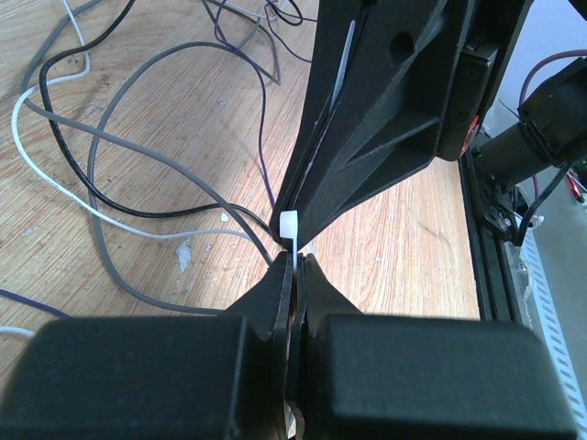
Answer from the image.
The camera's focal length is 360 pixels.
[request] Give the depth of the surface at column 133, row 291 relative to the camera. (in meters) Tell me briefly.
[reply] Close to 0.154 m.
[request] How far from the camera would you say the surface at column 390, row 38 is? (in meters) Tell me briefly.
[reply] Close to 0.111 m.
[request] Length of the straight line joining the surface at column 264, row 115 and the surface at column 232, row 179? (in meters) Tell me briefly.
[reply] Somewhere around 0.075 m.
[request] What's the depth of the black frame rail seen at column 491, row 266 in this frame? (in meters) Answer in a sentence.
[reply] The black frame rail seen at column 491, row 266 sits about 0.360 m away.
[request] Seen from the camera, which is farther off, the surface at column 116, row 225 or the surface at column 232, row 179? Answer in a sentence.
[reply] That's the surface at column 232, row 179.
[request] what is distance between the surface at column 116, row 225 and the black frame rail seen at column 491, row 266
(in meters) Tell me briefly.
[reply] Best guess: 0.344 m.
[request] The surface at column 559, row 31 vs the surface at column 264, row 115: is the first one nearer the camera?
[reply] No
